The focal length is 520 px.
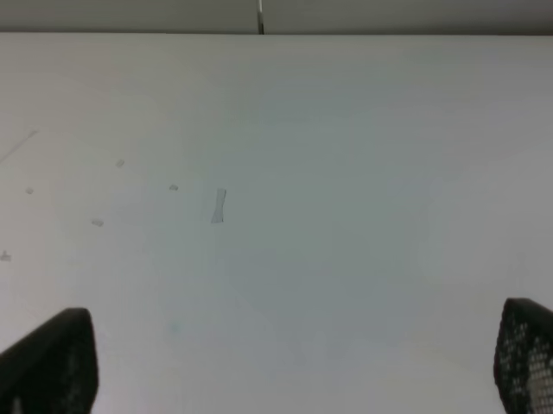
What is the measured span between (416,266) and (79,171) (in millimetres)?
339

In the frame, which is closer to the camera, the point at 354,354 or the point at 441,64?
the point at 354,354

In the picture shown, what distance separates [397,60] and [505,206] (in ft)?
0.811

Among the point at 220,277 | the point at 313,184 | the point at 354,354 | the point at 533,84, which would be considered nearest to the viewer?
the point at 354,354

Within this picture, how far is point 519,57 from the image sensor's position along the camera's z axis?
64.1cm

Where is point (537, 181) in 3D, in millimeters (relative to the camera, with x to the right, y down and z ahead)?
(246, -25, 505)

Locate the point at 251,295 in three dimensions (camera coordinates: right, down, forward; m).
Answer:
(-0.022, 0.073, 0.433)

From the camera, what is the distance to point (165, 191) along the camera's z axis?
51.3 centimetres

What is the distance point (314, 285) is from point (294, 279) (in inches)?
0.71

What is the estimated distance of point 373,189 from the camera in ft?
1.660

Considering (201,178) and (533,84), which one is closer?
(201,178)

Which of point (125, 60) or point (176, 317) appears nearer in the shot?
point (176, 317)

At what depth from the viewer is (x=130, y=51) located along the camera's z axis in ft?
2.212

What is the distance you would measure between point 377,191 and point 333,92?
6.29 inches

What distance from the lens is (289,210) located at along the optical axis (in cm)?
49.2

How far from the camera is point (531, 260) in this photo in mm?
446

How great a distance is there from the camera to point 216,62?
2.151ft

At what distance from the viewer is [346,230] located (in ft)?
1.553

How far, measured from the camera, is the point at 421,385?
14.90 inches

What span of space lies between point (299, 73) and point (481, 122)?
21.5 cm

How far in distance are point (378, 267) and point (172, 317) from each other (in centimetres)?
17.5

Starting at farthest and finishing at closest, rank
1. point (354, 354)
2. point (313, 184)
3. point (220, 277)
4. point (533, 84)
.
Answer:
point (533, 84) → point (313, 184) → point (220, 277) → point (354, 354)

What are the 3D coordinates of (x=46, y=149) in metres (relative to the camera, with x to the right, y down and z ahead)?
(-0.244, -0.061, 0.557)
